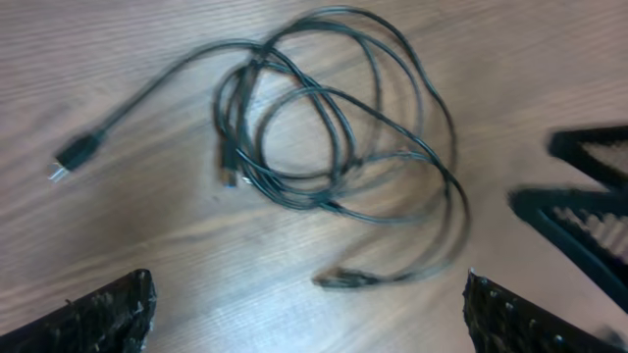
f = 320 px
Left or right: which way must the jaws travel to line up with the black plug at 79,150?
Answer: left
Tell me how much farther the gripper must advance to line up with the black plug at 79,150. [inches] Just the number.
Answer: 6.0
